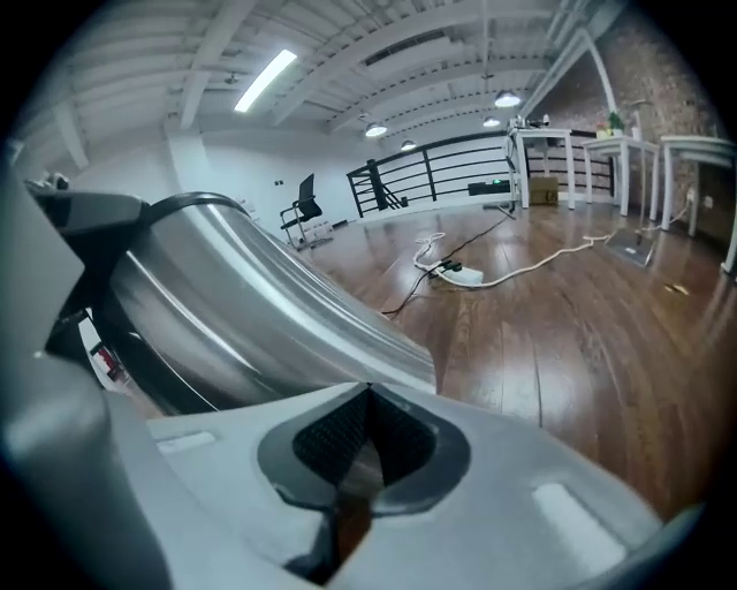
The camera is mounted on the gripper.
Operator: The spot at pixel column 258, row 217 vs the spot at pixel column 325, row 190, which is nearer the lens?
Robot: spot at pixel column 258, row 217
Operator: I'd like to know which is nearer the camera: the spot at pixel column 427, row 286 or the spot at pixel column 332, row 167.
Robot: spot at pixel column 427, row 286
Operator: distance from camera to the spot at pixel column 346, row 275? [feet] Digits only.
Robot: 2.9
Operator: Which is at a greater distance from the camera, the spot at pixel column 341, row 257 or the spot at pixel column 346, row 166?
Robot: spot at pixel column 346, row 166
